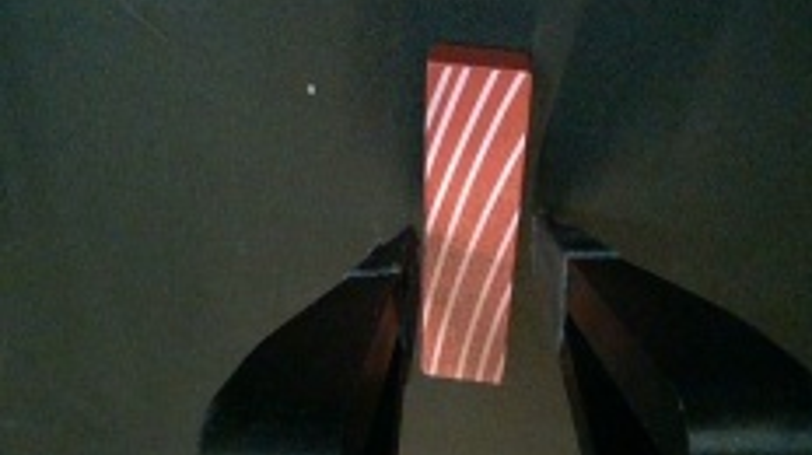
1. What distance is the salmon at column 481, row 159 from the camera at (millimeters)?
approximately 126 millimeters
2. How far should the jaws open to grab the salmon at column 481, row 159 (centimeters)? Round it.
approximately 2 centimeters
